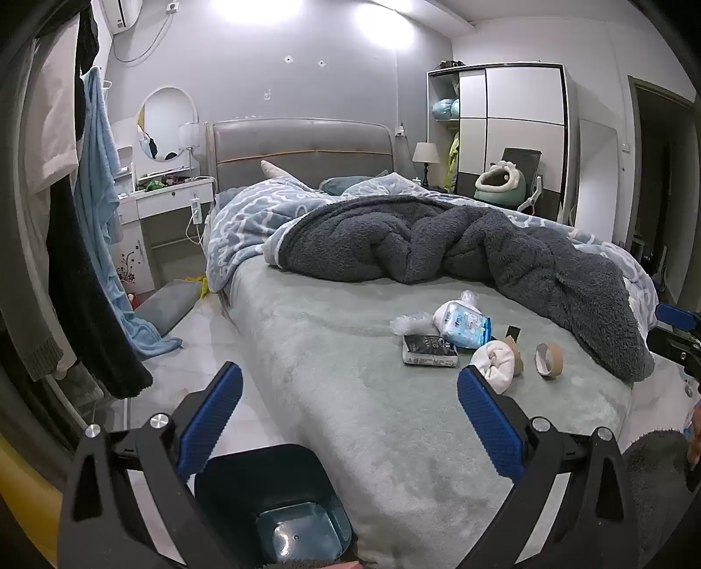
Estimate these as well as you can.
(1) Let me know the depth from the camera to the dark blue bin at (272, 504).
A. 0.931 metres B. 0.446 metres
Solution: B
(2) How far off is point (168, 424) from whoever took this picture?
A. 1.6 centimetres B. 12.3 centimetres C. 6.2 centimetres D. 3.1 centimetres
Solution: C
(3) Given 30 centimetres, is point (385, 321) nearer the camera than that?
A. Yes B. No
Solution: B
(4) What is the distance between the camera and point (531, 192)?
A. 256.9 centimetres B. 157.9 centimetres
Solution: B
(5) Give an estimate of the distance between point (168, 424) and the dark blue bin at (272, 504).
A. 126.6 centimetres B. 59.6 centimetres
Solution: B
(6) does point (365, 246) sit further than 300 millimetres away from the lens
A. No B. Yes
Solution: B
